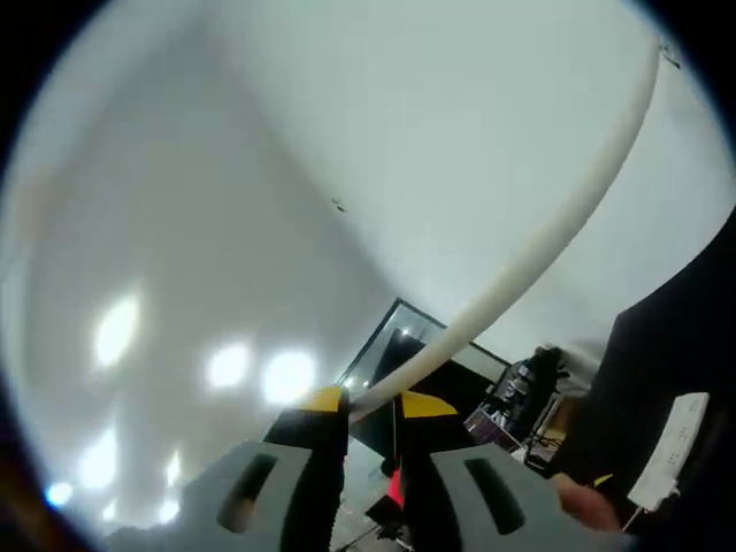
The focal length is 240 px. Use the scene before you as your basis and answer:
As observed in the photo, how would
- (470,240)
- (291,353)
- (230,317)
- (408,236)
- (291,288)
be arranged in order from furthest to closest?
1. (291,353)
2. (291,288)
3. (230,317)
4. (408,236)
5. (470,240)

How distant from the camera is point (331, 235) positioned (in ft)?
6.01

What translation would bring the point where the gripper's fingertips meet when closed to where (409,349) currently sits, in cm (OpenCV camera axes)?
(10.8, 15.5, 58.5)

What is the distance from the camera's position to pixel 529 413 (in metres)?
0.98

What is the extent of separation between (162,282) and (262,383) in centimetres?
124.9

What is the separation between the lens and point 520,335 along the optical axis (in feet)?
4.51

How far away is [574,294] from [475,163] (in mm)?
633

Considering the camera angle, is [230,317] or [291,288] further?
[291,288]

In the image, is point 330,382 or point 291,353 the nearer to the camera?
point 291,353

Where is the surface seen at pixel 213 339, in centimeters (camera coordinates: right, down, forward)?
(-108.4, 41.2, 138.6)

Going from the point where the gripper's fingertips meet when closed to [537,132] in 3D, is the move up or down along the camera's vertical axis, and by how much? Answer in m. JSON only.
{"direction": "up", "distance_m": 0.375}

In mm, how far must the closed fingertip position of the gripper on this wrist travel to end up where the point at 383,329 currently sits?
2748

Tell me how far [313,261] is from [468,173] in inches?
54.85

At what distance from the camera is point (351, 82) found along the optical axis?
1.825 feet

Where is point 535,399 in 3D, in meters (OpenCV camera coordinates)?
(0.914, 0.665, 1.002)

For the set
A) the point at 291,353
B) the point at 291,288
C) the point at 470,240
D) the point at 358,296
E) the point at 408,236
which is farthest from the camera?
the point at 358,296

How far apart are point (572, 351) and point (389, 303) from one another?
80.40 inches

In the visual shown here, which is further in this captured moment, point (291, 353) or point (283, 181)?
point (291, 353)

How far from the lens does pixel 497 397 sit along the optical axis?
127.5cm

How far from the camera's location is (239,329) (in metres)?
1.53

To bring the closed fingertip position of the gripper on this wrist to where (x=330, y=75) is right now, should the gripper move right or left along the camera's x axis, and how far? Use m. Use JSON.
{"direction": "left", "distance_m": 0.139}

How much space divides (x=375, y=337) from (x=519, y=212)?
7.975ft

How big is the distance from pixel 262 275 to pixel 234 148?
84.8 cm

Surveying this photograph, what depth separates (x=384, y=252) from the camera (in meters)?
1.76

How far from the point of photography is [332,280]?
6.679ft

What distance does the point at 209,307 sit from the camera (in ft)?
4.28

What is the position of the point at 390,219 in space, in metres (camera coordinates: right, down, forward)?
(0.103, -0.319, 1.242)
